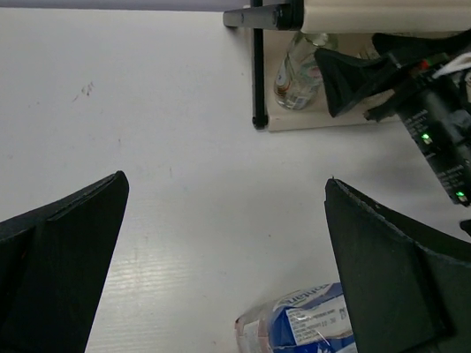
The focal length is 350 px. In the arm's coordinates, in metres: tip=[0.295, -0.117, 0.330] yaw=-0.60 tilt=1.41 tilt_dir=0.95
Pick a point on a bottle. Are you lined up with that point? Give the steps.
Bottle: pixel (298, 83)
Where the gripper would land if it went straight down: (195, 285)
Gap right in the picture ≈ 0.116 m
Gap up in the picture ≈ 0.248 m
Picture right, in the arm's axes = (cos(yaw), sin(yaw)) = (cos(-0.60), sin(-0.60)) = (0.825, -0.565)
Picture up, in the arm's axes = (-sin(yaw), cos(yaw)) = (0.565, 0.825)
Move = gap right × picture right + gap up × picture up = 0.116 × (0.825, -0.565) + 0.248 × (0.565, 0.825) = (0.236, 0.139) m
Goal = tip + move = (0.295, -0.117) + (0.236, 0.139) = (0.531, 0.022) m
Distance to move = √(0.236² + 0.139²) = 0.274 m
Lined up (within 0.02 m)? 0.274 ≥ 0.02, so no
